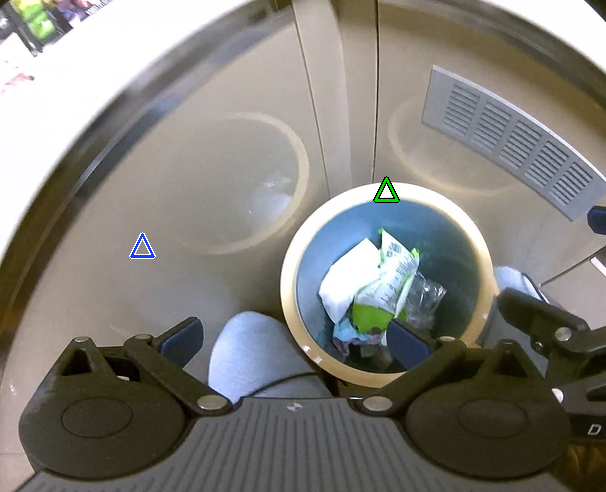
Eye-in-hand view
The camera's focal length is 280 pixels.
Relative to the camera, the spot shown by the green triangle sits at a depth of 41.2cm.
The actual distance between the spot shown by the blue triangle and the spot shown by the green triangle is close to 35.0cm.
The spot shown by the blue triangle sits 19.6cm from the camera.
